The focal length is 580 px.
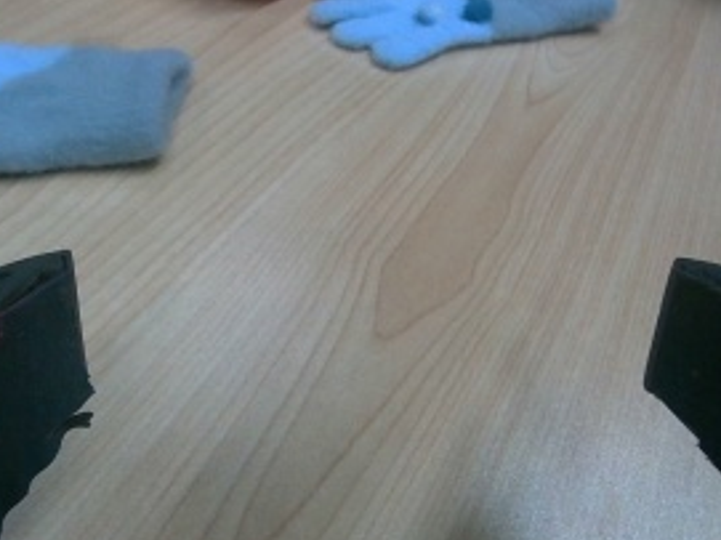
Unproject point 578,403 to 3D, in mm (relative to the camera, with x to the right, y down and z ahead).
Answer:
(51, 31, 141)

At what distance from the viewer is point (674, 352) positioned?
0.089m

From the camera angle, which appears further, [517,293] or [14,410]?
[517,293]

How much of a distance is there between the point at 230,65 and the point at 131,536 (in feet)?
0.571

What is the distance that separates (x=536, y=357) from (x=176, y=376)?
0.286ft

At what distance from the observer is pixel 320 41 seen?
24.1 cm

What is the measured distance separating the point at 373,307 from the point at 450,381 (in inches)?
1.07

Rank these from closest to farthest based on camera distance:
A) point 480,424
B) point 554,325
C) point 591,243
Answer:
point 480,424
point 554,325
point 591,243

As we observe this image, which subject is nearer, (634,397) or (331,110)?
(634,397)

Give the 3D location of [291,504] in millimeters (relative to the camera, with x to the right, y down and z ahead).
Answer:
(-14, 47, 116)

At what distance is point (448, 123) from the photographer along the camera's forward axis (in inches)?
8.29

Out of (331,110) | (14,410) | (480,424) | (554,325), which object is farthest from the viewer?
(331,110)

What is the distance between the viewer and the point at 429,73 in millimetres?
233

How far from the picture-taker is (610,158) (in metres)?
0.207

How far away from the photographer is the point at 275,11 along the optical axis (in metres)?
0.254

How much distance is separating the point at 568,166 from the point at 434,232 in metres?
0.061

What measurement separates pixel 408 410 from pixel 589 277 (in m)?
0.070

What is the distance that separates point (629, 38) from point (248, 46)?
0.174 m

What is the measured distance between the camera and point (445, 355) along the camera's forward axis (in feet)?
0.475

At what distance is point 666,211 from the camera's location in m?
0.192

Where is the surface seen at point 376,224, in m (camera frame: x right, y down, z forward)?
(0.004, -0.013, 0.172)

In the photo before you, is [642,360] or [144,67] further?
[144,67]

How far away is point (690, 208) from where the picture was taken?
194 millimetres
